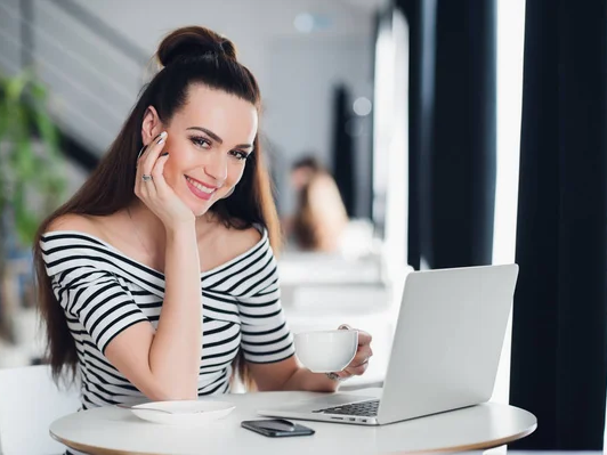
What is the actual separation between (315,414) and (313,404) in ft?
0.53

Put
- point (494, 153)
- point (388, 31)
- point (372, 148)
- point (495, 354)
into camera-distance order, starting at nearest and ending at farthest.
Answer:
point (495, 354), point (494, 153), point (388, 31), point (372, 148)

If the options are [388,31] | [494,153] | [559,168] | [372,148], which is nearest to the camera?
[559,168]

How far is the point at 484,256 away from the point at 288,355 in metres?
0.84

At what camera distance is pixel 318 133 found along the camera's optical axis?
10.5m

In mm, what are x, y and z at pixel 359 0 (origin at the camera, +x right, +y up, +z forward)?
(563, 2265, 9205)

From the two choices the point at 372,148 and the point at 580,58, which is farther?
the point at 372,148

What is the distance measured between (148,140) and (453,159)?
4.22 feet

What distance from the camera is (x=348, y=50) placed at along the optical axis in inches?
411

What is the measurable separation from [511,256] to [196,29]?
0.99 metres

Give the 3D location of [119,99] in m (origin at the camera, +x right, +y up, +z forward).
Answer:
(-1.83, 1.27, 9.17)

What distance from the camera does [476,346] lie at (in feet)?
4.74

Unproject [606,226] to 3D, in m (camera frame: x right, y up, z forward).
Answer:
(0.57, 0.00, 1.72)

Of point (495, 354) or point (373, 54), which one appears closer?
point (495, 354)

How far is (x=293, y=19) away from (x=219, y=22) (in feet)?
2.72

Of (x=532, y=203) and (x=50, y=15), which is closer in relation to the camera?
(x=532, y=203)

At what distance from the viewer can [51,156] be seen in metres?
6.29

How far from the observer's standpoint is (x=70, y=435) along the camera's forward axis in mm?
1320

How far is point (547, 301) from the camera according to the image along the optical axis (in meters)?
1.85

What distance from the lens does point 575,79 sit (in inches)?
68.7

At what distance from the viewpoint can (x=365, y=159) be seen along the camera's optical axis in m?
9.79

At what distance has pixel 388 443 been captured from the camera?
1238 mm

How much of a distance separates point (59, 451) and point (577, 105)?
1217 millimetres
